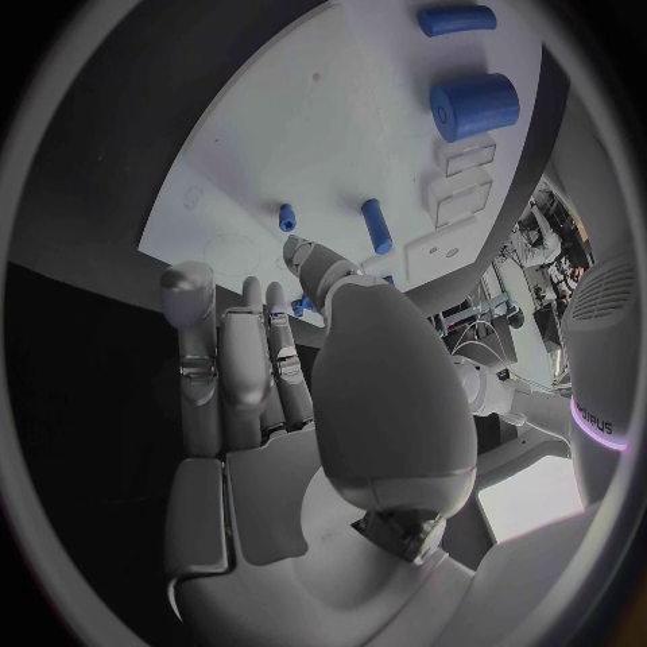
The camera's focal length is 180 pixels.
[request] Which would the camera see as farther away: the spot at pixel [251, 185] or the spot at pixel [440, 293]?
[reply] The spot at pixel [440, 293]
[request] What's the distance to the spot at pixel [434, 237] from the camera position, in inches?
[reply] 8.1in
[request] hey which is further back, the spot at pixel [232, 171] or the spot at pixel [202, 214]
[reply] The spot at pixel [202, 214]
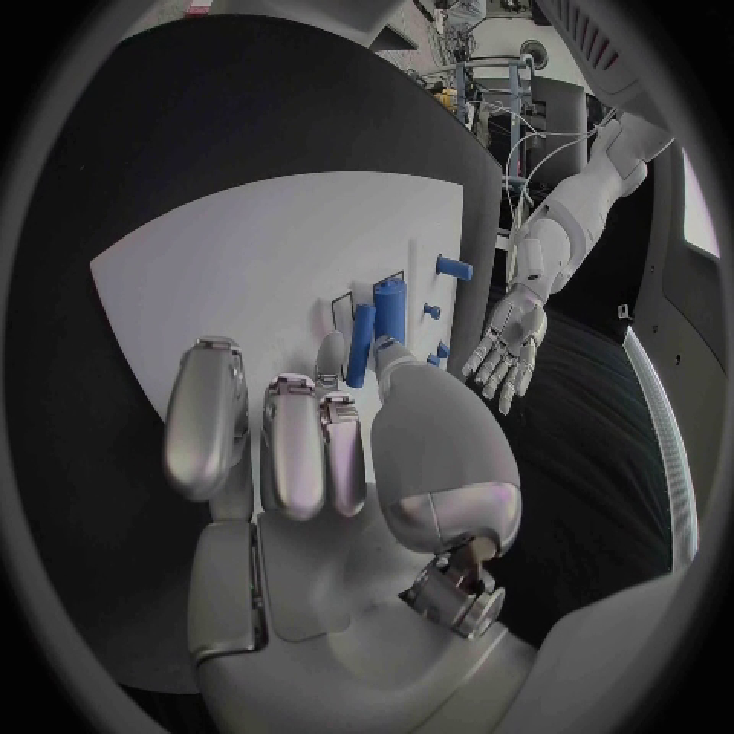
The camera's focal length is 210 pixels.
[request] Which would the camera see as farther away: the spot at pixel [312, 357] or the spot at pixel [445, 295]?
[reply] The spot at pixel [445, 295]
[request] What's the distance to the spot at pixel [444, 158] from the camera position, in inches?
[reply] 7.9in
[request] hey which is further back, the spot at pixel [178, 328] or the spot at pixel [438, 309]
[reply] The spot at pixel [438, 309]
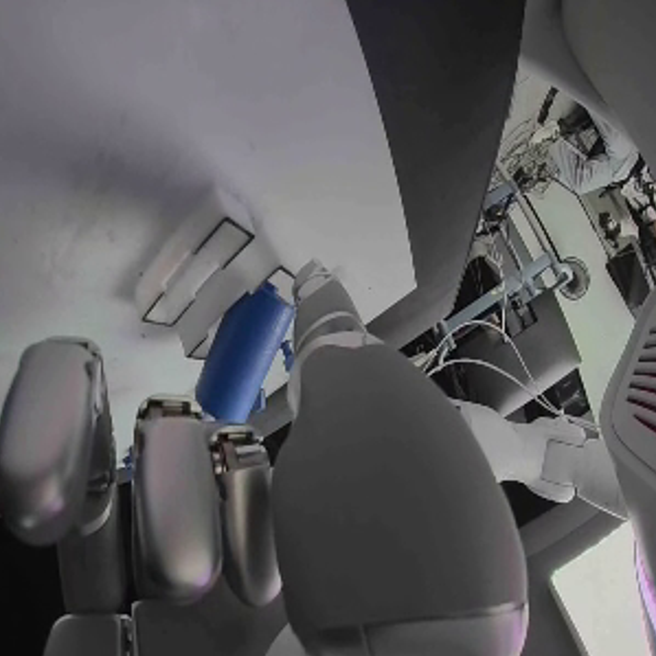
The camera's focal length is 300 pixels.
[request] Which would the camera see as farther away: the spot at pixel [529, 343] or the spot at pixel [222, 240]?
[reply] The spot at pixel [529, 343]
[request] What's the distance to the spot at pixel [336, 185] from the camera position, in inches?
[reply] 5.6in
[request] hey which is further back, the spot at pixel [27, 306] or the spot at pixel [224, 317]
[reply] The spot at pixel [224, 317]
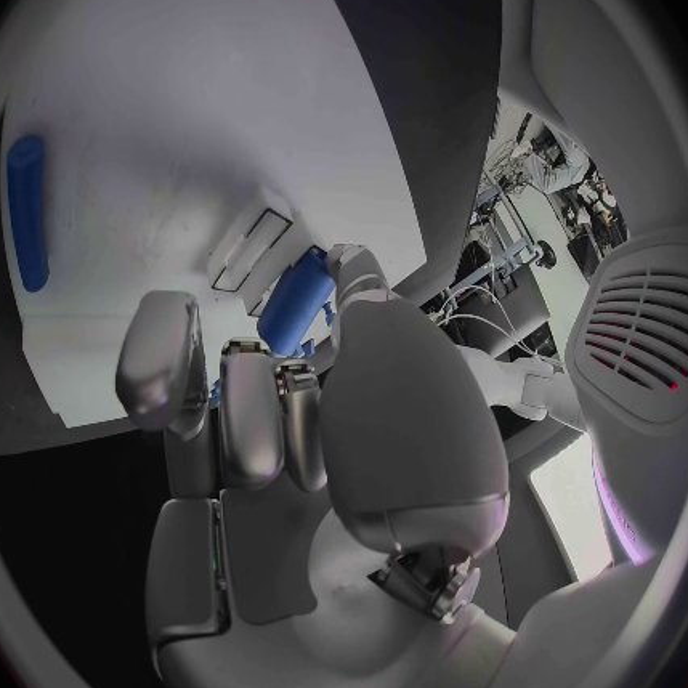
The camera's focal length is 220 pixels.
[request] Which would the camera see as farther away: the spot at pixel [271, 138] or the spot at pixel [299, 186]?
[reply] The spot at pixel [299, 186]
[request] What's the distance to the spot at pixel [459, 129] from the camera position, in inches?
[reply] 4.5in
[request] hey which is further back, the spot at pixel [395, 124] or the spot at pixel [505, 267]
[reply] The spot at pixel [505, 267]
